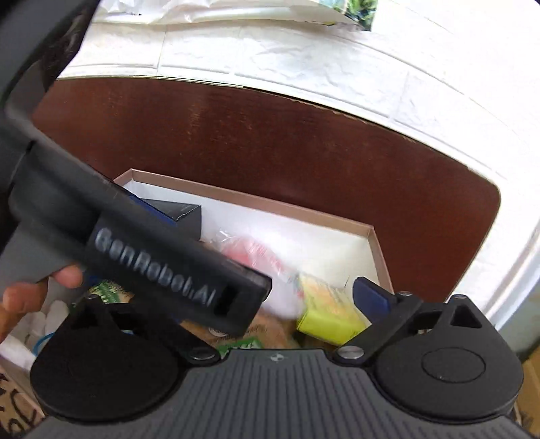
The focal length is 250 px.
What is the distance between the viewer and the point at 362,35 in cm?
21.7

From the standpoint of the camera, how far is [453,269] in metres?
0.290

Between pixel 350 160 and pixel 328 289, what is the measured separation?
14.8 centimetres

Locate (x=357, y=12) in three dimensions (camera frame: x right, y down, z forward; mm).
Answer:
(75, -195, 167)

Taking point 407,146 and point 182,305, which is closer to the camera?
point 182,305

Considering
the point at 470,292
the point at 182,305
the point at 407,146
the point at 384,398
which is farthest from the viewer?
the point at 470,292

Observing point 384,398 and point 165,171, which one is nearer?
point 384,398

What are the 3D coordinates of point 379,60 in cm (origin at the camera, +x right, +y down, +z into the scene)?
(11.6, -18.3, 22.8)

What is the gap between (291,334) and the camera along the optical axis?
19.0 centimetres

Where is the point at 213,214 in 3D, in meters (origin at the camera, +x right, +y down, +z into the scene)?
(-0.074, -0.008, 0.285)

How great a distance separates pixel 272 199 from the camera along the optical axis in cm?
28.1

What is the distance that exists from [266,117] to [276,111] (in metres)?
0.012

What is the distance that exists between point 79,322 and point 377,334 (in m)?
0.095

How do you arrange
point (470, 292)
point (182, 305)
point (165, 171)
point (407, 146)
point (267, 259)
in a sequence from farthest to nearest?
point (470, 292) > point (165, 171) > point (407, 146) > point (267, 259) > point (182, 305)

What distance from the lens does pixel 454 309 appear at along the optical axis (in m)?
0.071

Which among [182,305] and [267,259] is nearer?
[182,305]

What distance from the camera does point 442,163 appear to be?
0.773ft

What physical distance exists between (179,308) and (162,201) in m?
0.239

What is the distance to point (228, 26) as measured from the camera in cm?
22.4

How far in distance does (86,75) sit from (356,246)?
432mm

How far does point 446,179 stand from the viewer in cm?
24.2

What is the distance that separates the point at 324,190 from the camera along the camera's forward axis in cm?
26.9

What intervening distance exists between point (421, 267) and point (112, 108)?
1.505 ft
